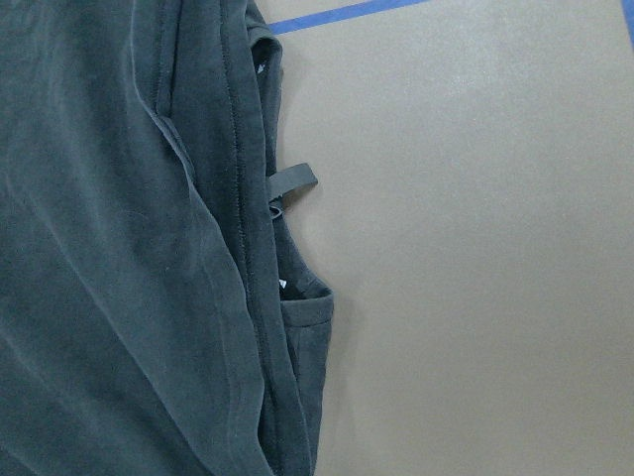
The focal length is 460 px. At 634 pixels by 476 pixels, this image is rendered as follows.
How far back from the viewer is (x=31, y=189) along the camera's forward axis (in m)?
0.336

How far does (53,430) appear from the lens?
11.65 inches

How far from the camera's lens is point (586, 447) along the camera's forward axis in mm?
243

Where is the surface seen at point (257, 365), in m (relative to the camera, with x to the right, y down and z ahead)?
(-0.038, 0.079, 0.281)

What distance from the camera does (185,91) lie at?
329 millimetres

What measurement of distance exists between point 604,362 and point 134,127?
332 millimetres

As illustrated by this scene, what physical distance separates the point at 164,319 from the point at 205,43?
197 millimetres

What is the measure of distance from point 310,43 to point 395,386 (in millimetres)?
238

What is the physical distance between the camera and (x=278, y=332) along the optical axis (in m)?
0.278

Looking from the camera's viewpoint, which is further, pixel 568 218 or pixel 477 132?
pixel 477 132

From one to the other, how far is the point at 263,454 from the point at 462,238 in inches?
6.62

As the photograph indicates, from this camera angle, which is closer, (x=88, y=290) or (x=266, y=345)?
(x=266, y=345)

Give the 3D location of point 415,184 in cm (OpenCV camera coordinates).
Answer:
(6.2, -3.3, 29.0)

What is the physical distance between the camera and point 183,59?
334mm

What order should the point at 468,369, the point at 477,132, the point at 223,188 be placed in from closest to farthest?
the point at 468,369 → the point at 477,132 → the point at 223,188

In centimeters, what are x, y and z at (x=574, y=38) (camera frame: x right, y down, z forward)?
(16.1, -12.5, 28.7)

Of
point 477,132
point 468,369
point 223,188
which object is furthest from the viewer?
point 223,188

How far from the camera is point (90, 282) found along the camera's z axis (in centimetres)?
31.5

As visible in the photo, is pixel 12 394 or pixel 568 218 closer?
pixel 568 218

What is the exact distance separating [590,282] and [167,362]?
25.5 centimetres

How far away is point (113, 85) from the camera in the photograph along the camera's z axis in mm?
337

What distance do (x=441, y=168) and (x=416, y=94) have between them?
0.053 m

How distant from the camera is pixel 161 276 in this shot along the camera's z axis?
1.009 feet
